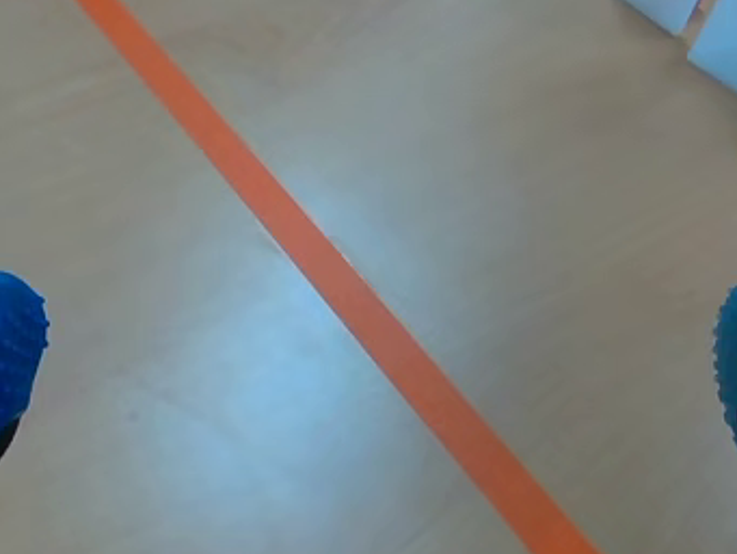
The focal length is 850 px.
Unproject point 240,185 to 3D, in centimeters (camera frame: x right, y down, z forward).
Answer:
(-5.7, -4.1, 37.7)

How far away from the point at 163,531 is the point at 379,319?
117 mm

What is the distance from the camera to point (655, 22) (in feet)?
1.601

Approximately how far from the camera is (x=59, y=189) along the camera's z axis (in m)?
0.364

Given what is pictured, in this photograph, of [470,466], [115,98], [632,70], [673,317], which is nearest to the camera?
[470,466]

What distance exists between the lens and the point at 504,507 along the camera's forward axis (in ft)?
1.002

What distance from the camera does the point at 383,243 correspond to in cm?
36.7

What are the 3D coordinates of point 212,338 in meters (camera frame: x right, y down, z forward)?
(-0.061, 0.024, 0.331)

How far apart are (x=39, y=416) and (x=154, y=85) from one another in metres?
0.179

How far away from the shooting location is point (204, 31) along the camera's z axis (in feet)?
1.421

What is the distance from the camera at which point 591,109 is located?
0.430 m

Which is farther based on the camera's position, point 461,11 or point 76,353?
point 461,11

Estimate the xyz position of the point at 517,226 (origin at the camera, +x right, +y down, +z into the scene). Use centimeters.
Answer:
(6.5, -2.3, 38.1)

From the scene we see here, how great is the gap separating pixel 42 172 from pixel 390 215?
0.511 feet

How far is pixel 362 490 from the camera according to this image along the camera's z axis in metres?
0.303

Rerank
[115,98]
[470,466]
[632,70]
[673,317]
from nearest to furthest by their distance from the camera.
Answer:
[470,466]
[673,317]
[115,98]
[632,70]

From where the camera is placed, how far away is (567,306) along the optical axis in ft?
1.178

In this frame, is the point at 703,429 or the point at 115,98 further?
the point at 115,98

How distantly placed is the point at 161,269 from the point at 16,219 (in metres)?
0.068

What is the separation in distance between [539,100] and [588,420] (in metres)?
0.175

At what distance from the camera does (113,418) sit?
307 millimetres

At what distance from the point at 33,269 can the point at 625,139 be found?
0.922ft
